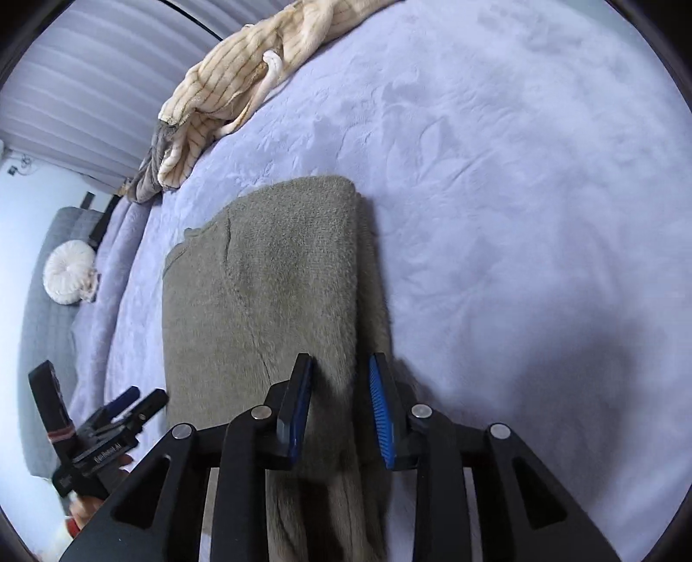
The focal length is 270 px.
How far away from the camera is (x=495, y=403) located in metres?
0.094

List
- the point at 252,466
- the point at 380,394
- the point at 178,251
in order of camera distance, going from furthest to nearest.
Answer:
the point at 178,251, the point at 380,394, the point at 252,466

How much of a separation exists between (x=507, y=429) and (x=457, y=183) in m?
0.118

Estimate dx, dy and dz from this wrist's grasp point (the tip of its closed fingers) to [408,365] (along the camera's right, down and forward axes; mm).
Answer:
(33, -1, -5)

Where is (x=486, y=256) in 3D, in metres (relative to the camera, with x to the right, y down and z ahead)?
(0.069, -0.018, 0.109)

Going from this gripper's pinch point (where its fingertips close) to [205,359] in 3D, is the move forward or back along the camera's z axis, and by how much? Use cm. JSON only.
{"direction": "forward", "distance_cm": 4.2}

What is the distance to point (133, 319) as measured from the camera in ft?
1.311

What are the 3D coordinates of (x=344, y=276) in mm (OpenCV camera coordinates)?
(3, -8, 129)

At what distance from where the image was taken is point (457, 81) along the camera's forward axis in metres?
0.125

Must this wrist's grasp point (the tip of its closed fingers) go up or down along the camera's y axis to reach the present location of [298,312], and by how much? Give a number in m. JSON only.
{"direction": "up", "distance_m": 0.027}

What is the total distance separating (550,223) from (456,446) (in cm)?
10.2

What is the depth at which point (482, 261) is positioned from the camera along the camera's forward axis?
111mm

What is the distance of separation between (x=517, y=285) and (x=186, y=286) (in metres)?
0.236

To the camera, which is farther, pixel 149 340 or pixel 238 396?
pixel 149 340

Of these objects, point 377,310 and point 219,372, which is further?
point 219,372

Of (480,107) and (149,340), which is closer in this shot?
(480,107)

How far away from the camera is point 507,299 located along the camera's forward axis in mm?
101

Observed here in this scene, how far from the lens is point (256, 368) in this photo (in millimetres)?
144

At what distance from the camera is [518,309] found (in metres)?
0.096

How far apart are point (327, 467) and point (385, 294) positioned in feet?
0.308

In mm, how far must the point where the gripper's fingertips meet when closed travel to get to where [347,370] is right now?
11

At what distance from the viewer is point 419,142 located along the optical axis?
0.453 feet

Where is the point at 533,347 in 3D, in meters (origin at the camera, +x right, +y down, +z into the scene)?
(0.082, 0.022, 0.088)

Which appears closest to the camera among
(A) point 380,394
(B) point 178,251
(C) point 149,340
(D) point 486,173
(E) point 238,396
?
(A) point 380,394

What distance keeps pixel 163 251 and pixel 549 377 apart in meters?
0.474

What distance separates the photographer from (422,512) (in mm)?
45

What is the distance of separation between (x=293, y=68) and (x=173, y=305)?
1.155 feet
